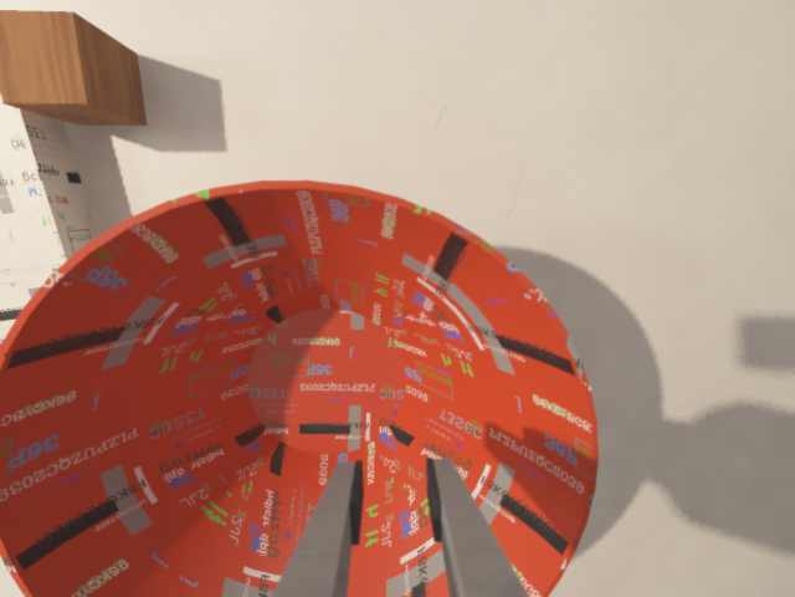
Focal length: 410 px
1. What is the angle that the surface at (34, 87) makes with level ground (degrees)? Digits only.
0
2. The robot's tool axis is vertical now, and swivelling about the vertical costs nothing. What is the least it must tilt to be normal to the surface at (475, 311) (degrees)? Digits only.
57
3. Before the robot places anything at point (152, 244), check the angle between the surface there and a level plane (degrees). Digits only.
64
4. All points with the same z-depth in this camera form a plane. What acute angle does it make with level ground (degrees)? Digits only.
14
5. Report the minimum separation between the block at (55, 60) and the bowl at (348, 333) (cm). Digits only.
7.2
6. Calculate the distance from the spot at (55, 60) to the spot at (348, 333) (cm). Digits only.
17.4
